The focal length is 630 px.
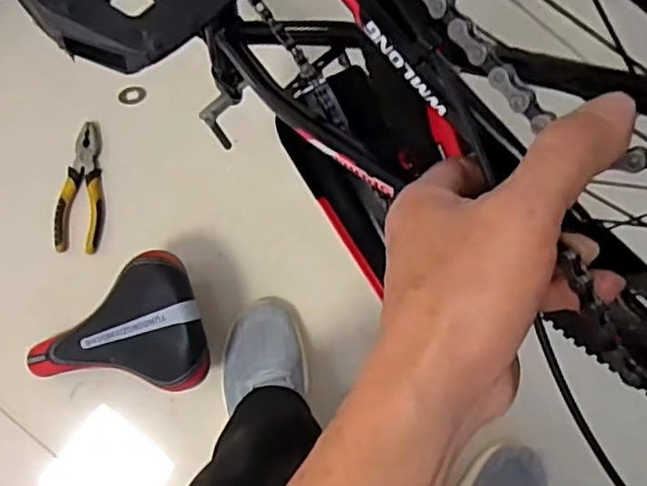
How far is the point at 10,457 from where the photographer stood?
30.84 inches

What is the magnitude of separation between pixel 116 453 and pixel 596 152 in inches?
28.36

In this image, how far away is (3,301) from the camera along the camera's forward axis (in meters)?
0.771

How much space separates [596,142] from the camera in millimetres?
240

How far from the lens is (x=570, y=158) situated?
9.22 inches

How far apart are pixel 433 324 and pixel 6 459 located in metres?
0.773

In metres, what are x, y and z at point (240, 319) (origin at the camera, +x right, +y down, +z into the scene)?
(-0.102, 0.097, 0.753)

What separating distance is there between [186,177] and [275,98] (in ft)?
1.265

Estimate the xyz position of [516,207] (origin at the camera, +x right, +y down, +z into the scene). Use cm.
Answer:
(6.5, -1.0, 22.8)

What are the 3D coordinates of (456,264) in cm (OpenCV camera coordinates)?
(4.6, 1.0, 23.1)

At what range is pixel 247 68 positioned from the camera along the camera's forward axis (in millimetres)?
550

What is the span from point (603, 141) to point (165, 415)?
68.9cm

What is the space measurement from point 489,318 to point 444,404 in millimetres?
35

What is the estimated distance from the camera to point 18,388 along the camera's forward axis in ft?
2.478

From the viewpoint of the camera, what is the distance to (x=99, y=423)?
30.23 inches

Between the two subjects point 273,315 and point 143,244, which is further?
point 143,244

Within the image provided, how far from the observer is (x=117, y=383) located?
780 mm

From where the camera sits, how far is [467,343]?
22.9 cm

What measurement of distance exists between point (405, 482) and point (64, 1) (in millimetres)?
214
